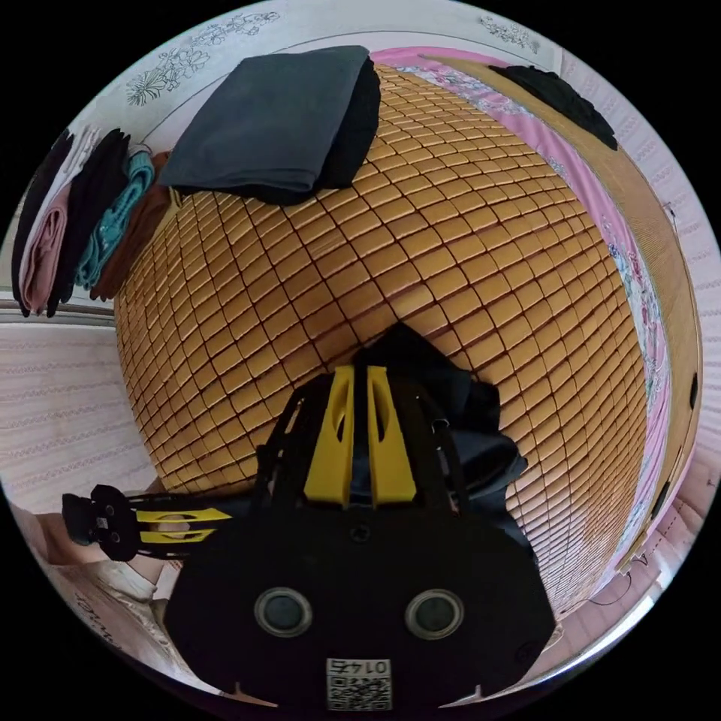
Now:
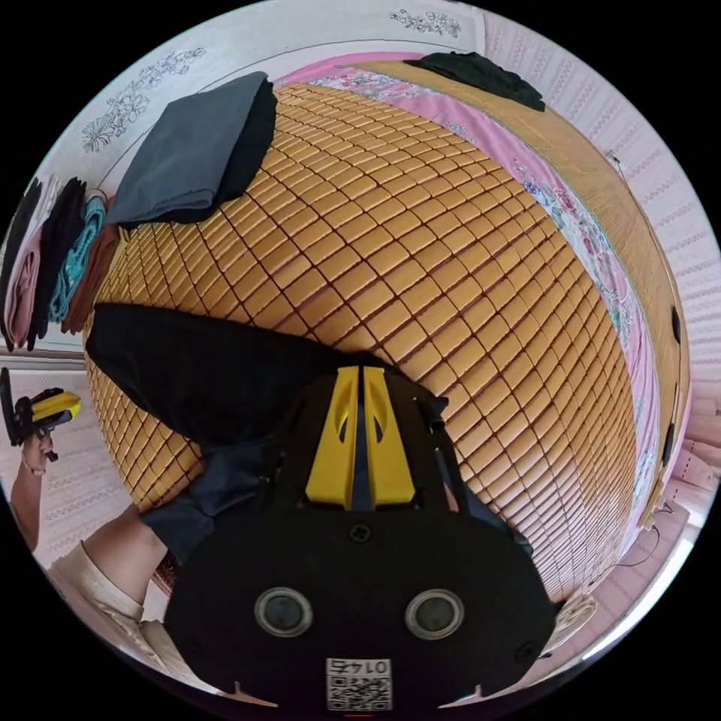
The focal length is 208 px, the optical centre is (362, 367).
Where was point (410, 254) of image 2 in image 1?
[513, 291]
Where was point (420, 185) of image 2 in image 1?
[522, 216]
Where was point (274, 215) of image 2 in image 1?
[378, 211]
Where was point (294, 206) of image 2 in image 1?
[402, 207]
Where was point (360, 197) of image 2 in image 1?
[467, 211]
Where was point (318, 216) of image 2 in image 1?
[429, 226]
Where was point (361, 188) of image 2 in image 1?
[470, 203]
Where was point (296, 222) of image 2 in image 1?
[405, 227]
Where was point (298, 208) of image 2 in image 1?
[406, 210]
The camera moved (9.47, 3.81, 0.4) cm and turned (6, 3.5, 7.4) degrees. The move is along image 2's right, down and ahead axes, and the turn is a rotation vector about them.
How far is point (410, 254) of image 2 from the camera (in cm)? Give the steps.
Match in image 1: (513, 291)
Lens distortion: too large to triangulate
Depth ≈ 20.6 cm
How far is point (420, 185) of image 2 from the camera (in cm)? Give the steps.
Match in image 1: (522, 216)
Lens distortion: too large to triangulate
Depth ≈ 20.6 cm
